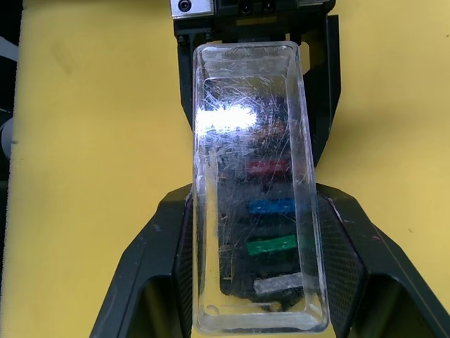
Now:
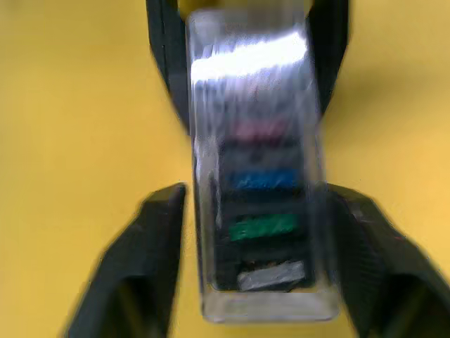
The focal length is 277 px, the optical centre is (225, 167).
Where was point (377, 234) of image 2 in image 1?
on the gripper
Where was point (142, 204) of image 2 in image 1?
on the gripper
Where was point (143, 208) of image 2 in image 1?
on the gripper
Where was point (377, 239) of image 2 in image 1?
on the gripper
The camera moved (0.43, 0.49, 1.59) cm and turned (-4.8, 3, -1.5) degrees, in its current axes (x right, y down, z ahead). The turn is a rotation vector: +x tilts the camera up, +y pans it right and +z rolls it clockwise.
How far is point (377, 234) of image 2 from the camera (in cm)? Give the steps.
Same point in image 1: it moves with the camera, so can't triangulate
Depth ≈ 6.7 cm
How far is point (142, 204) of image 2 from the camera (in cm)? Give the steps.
Same point in image 1: it moves with the camera, so can't triangulate
Depth ≈ 8.8 cm
